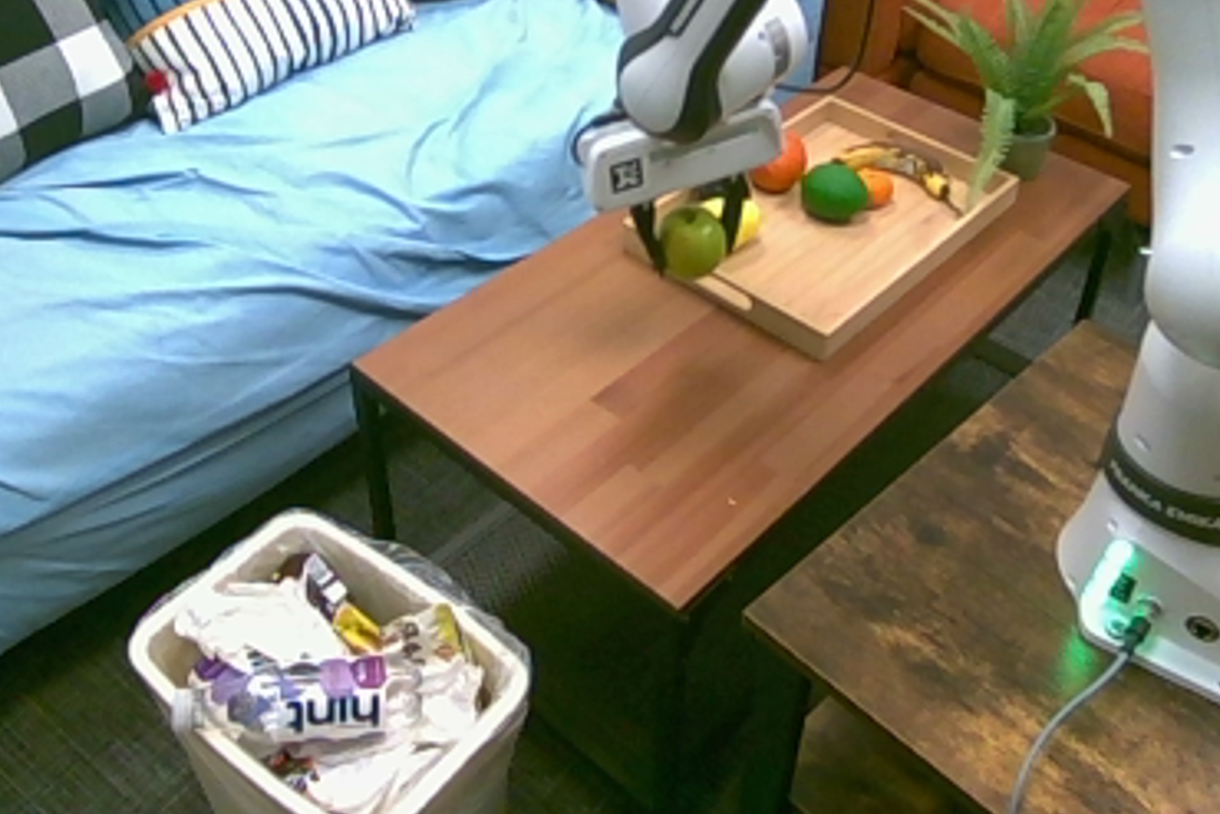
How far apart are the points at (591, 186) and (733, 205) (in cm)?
15.8
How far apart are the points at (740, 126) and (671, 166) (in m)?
0.076
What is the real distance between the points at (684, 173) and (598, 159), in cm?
9.0
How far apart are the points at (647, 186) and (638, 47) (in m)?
0.220
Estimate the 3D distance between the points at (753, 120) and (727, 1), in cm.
28.2
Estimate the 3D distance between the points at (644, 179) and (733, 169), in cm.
9.1
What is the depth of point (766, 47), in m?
1.073
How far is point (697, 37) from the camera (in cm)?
100.0
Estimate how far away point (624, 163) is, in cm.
122.0
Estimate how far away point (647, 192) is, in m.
1.242
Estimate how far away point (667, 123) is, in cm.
104.7
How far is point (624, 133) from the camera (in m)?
1.215
